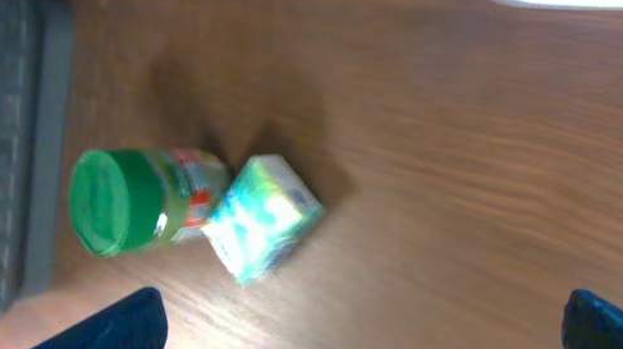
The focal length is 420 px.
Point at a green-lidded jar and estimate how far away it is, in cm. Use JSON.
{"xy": [146, 192], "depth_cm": 24.6}
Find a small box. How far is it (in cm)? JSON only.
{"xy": [268, 211], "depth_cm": 25.7}
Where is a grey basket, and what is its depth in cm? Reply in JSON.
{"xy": [12, 24], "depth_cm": 36.0}
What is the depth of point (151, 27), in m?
0.361
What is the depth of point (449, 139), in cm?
23.2
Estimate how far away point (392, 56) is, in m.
0.249
